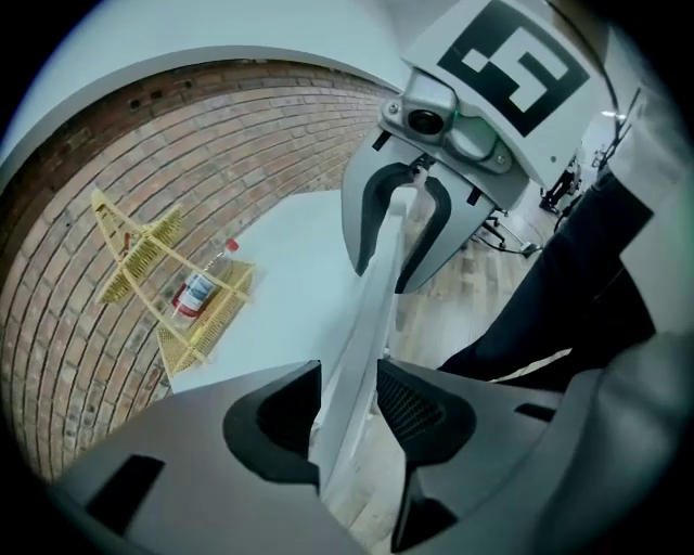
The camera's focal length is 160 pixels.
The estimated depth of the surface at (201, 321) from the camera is 10.8 inches.
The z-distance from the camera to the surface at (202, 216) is 16.8 inches.
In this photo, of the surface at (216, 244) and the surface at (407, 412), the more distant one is the surface at (216, 244).
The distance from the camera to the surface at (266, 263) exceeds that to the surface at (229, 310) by 4.7 inches.
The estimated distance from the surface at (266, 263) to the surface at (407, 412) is 16.0 inches.
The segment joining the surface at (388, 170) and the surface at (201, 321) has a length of 16.5 inches.
